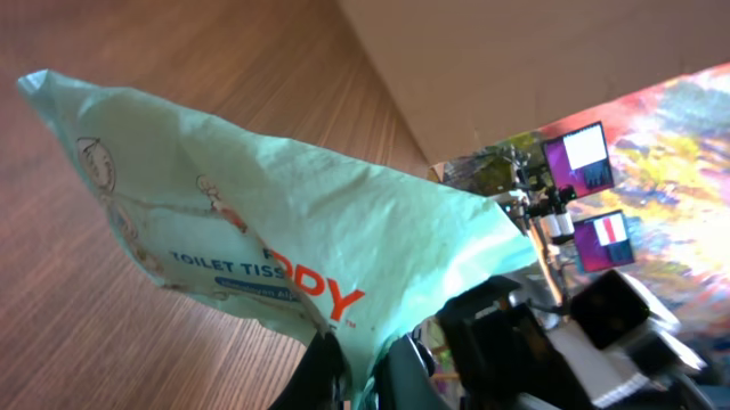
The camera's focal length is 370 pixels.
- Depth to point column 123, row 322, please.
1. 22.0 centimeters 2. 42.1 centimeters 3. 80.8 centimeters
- 1
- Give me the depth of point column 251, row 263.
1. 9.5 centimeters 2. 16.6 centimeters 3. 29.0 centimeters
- 1
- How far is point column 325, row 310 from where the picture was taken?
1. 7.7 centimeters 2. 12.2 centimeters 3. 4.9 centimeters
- 1
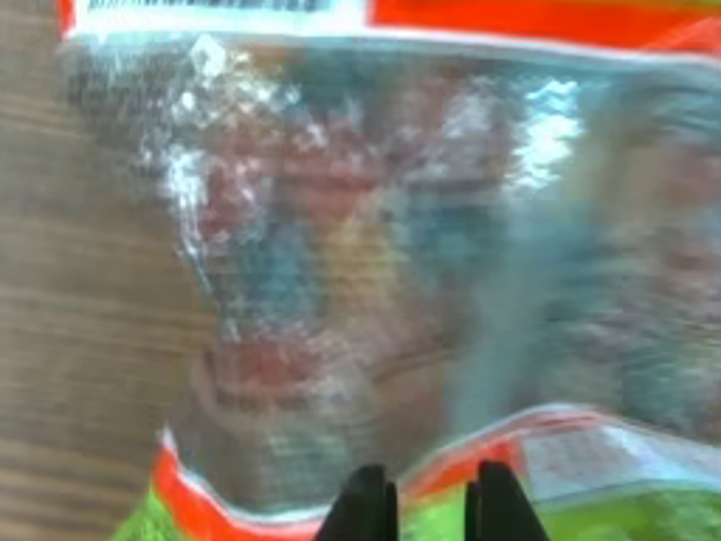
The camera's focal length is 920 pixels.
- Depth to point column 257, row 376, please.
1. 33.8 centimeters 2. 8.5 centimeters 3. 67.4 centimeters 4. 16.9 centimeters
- 4
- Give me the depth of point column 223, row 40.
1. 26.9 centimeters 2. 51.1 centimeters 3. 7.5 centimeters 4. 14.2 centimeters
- 4
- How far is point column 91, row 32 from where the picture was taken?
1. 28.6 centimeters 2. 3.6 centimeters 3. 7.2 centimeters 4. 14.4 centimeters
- 4
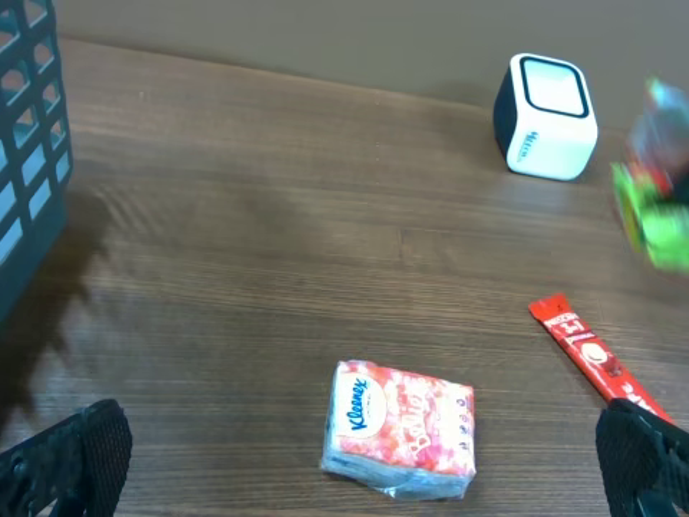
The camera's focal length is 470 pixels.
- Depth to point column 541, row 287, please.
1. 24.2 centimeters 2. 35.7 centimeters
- 2
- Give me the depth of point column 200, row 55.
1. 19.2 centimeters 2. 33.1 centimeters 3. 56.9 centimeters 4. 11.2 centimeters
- 3
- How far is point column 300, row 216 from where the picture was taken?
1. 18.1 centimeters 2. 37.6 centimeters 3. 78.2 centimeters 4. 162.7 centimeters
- 2
